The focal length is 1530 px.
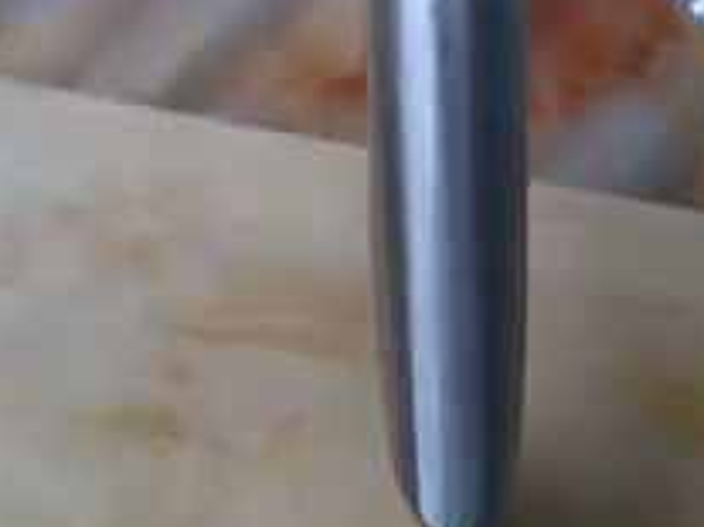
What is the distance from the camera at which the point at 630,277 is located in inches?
10.89

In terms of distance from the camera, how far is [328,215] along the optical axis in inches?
11.08

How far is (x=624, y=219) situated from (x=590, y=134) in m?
0.026

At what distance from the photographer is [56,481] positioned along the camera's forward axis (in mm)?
285

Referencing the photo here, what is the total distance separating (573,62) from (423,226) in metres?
0.151

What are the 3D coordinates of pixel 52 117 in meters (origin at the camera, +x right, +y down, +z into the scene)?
(-0.054, -0.027, 0.286)

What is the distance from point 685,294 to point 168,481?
0.328ft

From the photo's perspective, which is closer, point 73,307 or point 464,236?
point 464,236

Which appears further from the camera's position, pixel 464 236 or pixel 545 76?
pixel 545 76

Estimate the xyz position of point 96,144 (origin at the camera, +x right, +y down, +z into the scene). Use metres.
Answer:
(-0.046, -0.022, 0.285)

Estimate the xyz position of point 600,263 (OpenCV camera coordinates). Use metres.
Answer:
(0.045, 0.000, 0.277)

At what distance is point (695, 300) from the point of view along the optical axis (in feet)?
0.904

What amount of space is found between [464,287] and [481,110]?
18mm

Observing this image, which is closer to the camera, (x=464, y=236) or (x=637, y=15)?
(x=464, y=236)

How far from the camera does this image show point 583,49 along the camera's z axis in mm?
297

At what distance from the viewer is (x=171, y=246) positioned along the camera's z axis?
0.931 ft

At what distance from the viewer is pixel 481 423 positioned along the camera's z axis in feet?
0.521

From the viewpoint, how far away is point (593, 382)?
0.277 m

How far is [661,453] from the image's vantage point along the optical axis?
276mm

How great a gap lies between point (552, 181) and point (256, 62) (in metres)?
0.062
